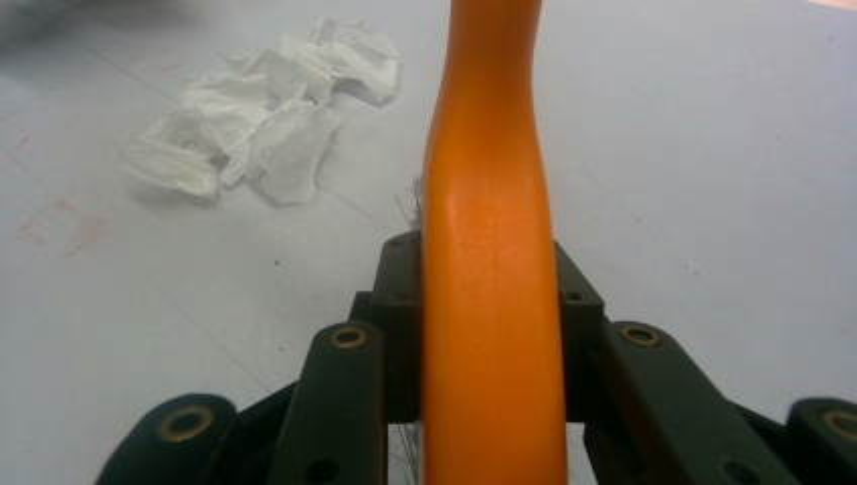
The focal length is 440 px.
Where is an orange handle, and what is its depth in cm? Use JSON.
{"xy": [492, 352], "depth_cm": 7.1}
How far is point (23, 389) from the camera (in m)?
0.190
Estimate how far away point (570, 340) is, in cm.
7.8
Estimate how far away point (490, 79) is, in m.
0.090
